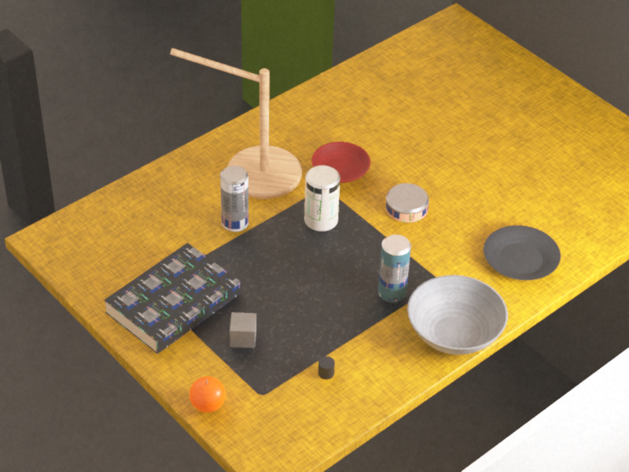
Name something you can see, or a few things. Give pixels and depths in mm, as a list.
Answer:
- bowl [343,160]: 3010 mm
- plate [522,252]: 2832 mm

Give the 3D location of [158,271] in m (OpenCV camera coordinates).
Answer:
(-0.292, 0.065, 2.731)

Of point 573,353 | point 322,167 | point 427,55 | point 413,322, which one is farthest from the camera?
point 573,353

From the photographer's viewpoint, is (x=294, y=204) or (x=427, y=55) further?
(x=427, y=55)

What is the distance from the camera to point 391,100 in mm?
3157

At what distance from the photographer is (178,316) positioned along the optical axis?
8.697 feet

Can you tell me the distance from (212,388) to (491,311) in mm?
545

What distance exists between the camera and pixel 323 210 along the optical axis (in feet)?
9.249

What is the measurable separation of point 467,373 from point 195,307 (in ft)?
4.163

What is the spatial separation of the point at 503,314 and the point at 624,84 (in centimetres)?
72.0

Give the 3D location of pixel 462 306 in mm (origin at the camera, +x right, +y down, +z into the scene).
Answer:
(276, 131, 2716)

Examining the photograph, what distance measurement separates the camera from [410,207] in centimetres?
287.0

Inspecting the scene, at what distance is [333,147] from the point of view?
301.7 centimetres

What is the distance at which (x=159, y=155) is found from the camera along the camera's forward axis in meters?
4.323

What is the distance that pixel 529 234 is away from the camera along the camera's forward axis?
2854mm

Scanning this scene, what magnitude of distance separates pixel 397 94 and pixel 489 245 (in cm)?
50.3

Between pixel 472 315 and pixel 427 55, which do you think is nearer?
pixel 472 315

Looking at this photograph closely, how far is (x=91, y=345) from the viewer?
149.30 inches
